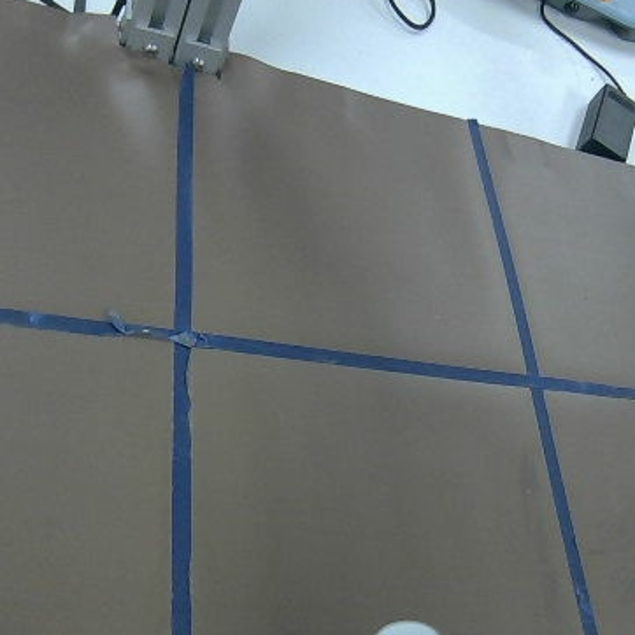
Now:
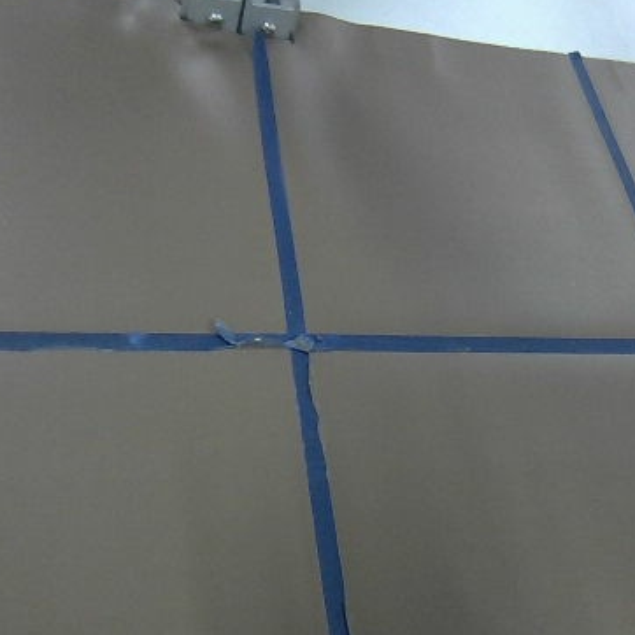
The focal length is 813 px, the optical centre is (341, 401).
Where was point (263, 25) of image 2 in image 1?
[194, 60]
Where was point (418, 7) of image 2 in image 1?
[345, 60]
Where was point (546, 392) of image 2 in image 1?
[398, 406]
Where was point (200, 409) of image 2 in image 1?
[85, 384]
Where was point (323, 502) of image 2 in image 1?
[184, 476]
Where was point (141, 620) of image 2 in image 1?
[5, 556]
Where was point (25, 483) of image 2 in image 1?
out of view
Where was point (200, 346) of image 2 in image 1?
[93, 331]
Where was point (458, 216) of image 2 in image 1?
[344, 247]
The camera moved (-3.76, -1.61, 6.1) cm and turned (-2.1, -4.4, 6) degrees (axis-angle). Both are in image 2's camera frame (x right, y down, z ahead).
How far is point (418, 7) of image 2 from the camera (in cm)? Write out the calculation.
Same point in image 1: (345, 60)
Lens distortion: small
Without the rotation = (345, 60) rotated by (2.1, 4.4, -6) degrees = (370, 22)
Parallax in x = 370 - 418 = -48 px
Pixels from centre = 370 - 341 = 29 px
Depth = (focal length * move right - pixels from centre * move ahead) / parallax = (813 * (-3.76) - 29 * 6.1) / (-48) = (-3056.88 - 176.9) / (-48) = -3233.78 / (-48) = 67.4 cm
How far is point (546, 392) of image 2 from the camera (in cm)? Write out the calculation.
Same point in image 1: (398, 406)
Lens distortion: small
Without the rotation = (398, 406) rotated by (2.1, 4.4, -6) degrees = (460, 367)
Parallax in x = 460 - 546 = -86 px
Pixels from centre = 460 - 341 = 119 px
Depth = (focal length * move right - pixels from centre * move ahead) / parallax = (813 * (-3.76) - 119 * 6.1) / (-86) = (-3056.88 - 725.9) / (-86) = -3782.78 / (-86) = 44.0 cm
